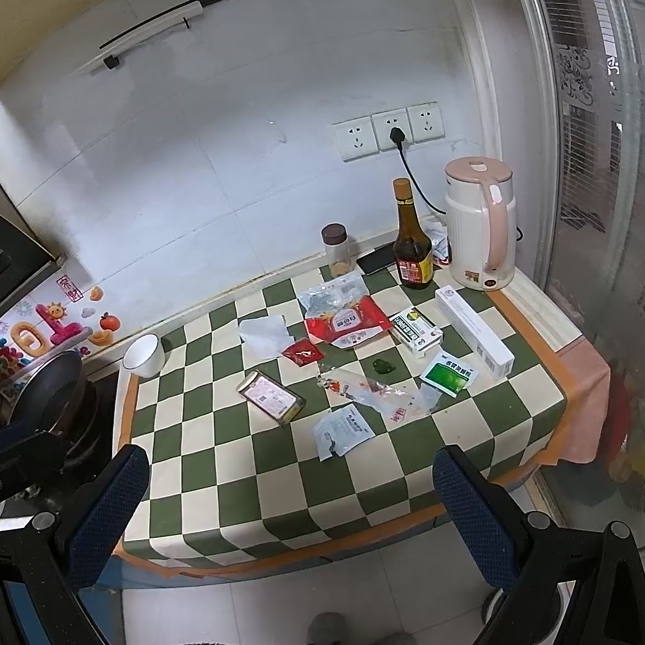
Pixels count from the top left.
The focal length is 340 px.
> If you stuck a marker halfway between the small red sachet seen at 303,354 and the green sachet seen at 448,375, which side of the marker would the small red sachet seen at 303,354 be on, right or left?
left
> Claim one: the crumpled tissue sits left of the green sachet seen at 448,375. Claim two: the crumpled tissue sits right of the green sachet seen at 448,375. Which claim is false, the first claim or the second claim?
the second claim
